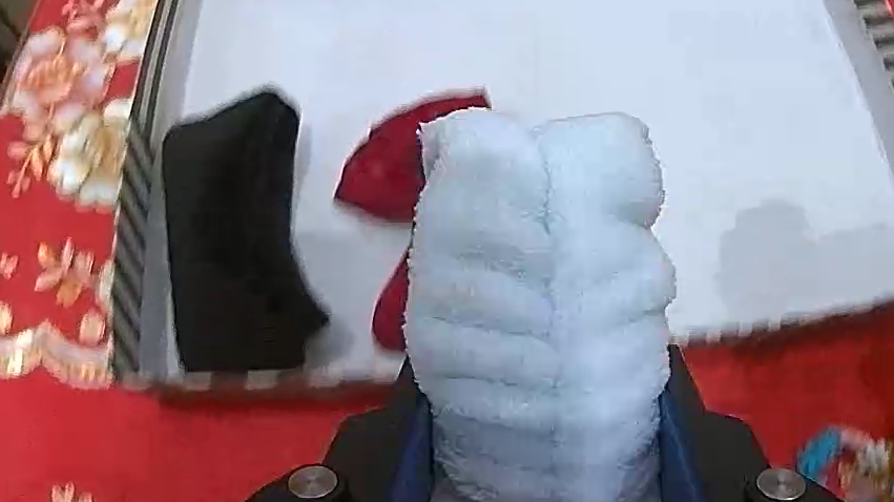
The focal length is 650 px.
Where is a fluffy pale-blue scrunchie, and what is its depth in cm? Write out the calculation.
Pixel: (541, 291)
Opposite edges: (404, 338), (670, 340)
Apparent size = sqrt((670 - 404)^2 + (340 - 338)^2) = 266 px
Real size: about 4.3 cm
Distance = focal length * real size / apparent size = 650 * 4.3 / 266 = 10.5 cm
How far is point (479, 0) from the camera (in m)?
0.287
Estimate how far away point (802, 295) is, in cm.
24.5
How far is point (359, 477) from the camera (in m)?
0.081
